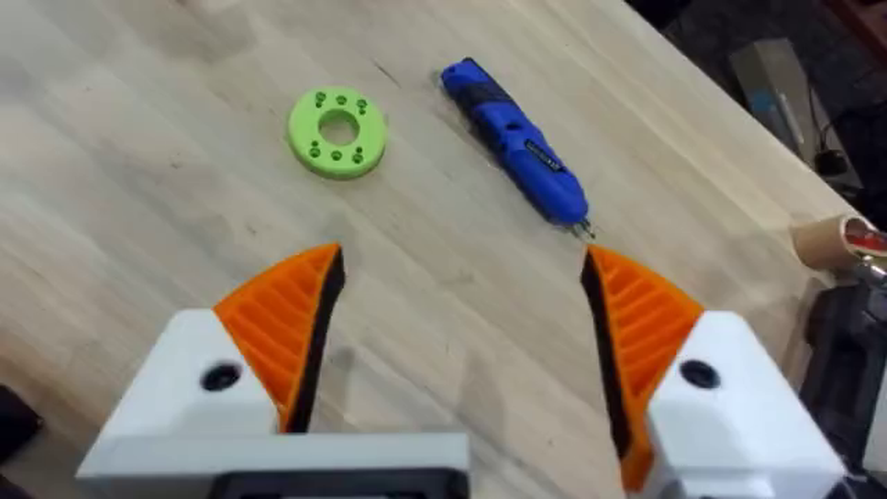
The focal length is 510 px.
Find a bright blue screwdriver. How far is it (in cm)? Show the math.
Pixel: (516, 142)
Edges: (453, 64), (587, 232)
Size in the image = √((587 − 453)² + (232 − 64)²) = 215 px
Physical size ≈ 22.3 cm
Depth = focal length × physical size / size in the image = 510 × 22.3 / 215 = 52.9 cm
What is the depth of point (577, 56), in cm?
60.0
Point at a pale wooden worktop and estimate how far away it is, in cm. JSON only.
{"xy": [139, 153], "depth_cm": 43.7}
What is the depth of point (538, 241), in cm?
52.1
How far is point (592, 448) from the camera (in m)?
0.480
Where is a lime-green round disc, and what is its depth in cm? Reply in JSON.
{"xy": [337, 135], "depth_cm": 48.6}
